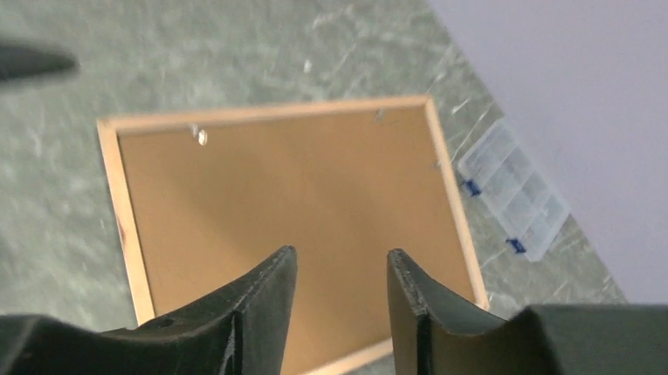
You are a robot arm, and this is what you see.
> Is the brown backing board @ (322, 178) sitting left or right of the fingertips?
left
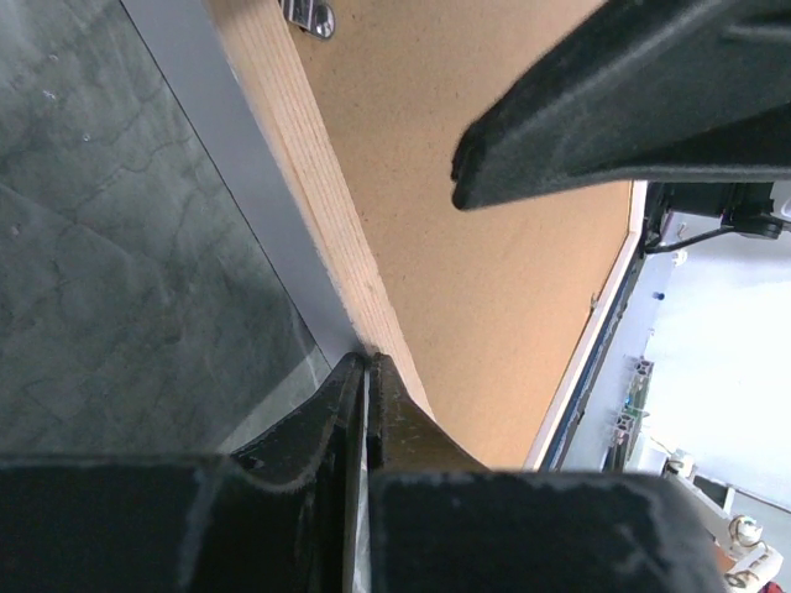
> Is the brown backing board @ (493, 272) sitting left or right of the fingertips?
right
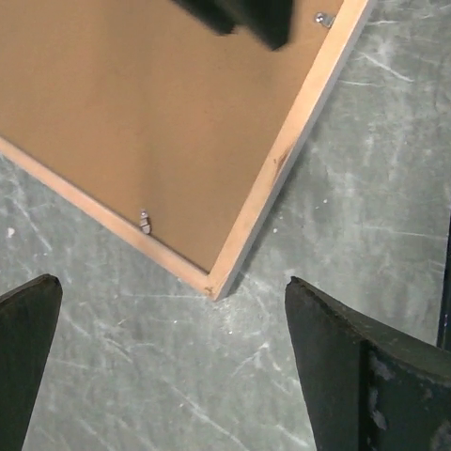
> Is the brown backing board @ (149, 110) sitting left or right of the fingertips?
left
